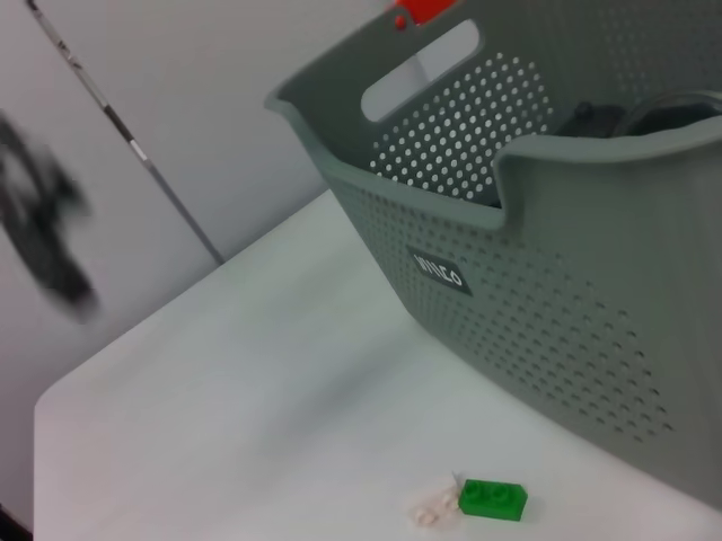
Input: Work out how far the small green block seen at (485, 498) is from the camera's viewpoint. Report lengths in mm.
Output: The small green block seen at (485, 498) sits about 347mm away.
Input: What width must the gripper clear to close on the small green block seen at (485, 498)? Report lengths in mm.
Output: Close to 16mm.
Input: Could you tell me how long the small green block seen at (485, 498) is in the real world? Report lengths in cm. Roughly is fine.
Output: It's about 3cm long.
